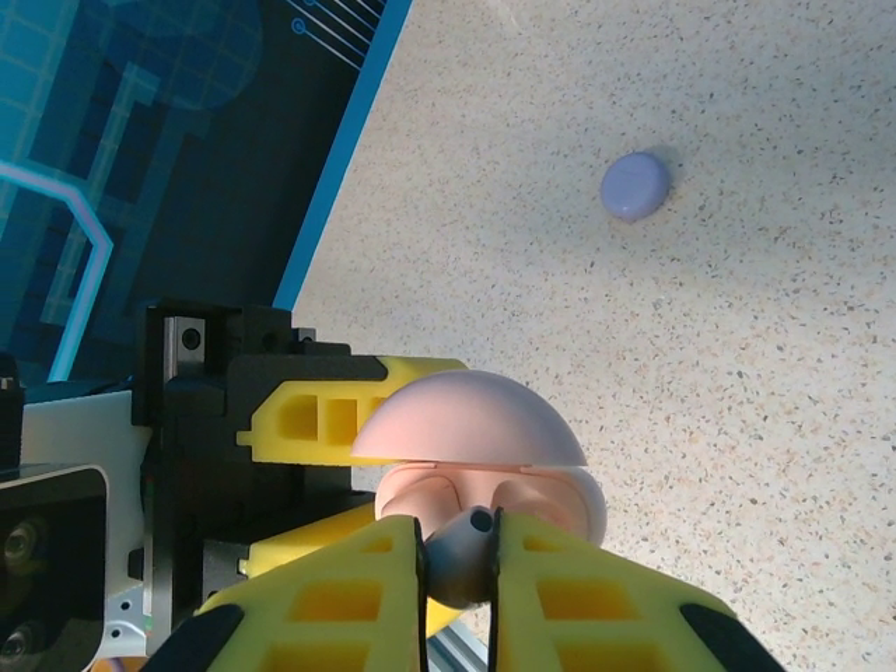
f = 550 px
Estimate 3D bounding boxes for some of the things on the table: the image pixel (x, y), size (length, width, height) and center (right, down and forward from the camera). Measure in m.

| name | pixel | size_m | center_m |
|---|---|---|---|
| purple round object | [634, 186] | [0.046, 0.045, 0.020] | [0.137, -0.105, 0.397] |

